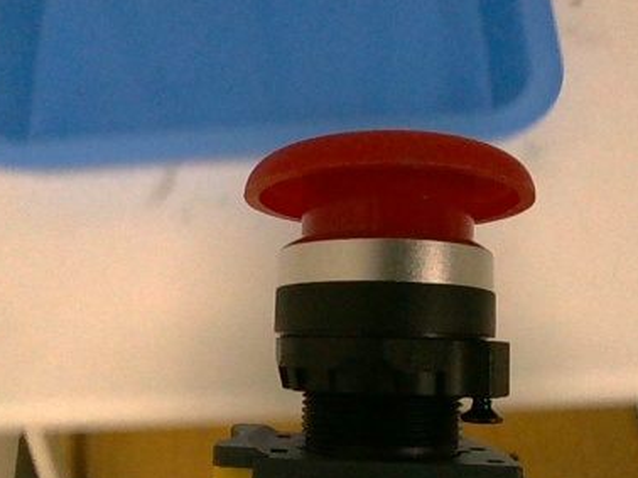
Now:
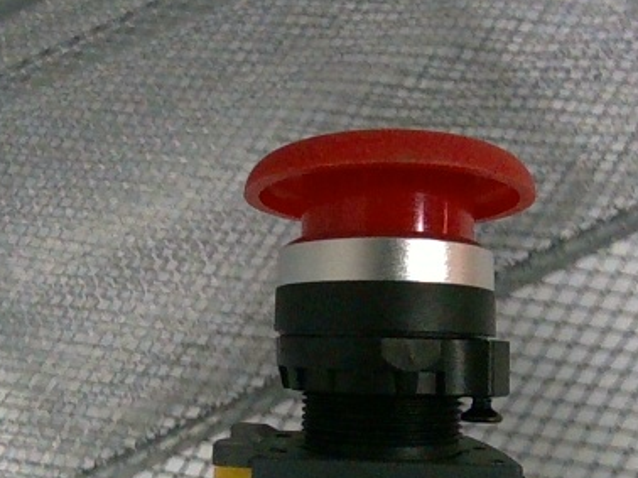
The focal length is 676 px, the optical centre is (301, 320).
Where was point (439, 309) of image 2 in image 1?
moved
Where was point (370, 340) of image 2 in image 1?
moved
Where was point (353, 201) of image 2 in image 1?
moved
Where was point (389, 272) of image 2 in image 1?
moved
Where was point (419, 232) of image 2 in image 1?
moved
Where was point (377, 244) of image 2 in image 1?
moved
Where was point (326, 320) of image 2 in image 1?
moved
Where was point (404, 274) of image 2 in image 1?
moved
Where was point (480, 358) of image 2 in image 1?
on the gripper
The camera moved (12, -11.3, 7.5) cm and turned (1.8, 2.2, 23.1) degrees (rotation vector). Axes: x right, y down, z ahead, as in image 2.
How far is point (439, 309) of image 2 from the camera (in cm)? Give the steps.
Match in image 1: it moved, so can't triangulate
Estimated depth: about 7.8 cm
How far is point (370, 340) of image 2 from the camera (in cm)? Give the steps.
Match in image 1: it moved, so can't triangulate
Estimated depth: about 7.7 cm
